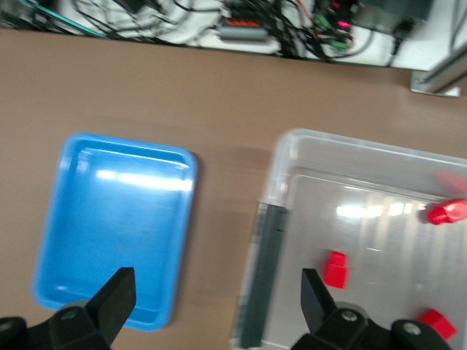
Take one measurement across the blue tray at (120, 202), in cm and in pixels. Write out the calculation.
Actual span ≈ 26.5 cm
Opposite edges: (48, 215), (183, 243)
Apparent span = sqrt((183 - 48)^2 + (243 - 215)^2) = 138 px
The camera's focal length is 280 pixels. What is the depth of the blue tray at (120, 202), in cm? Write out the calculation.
Depth = focal length * actual span / apparent span = 280 * 26.5 / 138 = 53.8 cm
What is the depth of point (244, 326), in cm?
34.0
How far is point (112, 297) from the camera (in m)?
0.122
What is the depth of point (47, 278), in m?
0.537
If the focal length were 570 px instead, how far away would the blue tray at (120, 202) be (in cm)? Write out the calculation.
Depth = focal length * actual span / apparent span = 570 * 26.5 / 138 = 109.5 cm
